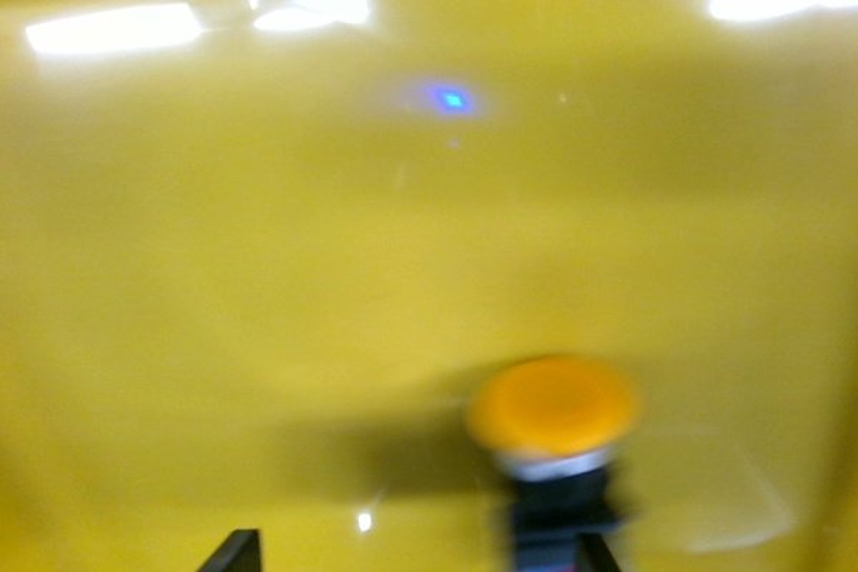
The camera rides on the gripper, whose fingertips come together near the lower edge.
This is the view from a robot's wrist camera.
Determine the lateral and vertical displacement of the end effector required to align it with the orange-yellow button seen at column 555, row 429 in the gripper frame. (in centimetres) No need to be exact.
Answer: Jog 4 cm to the right and 4 cm up.
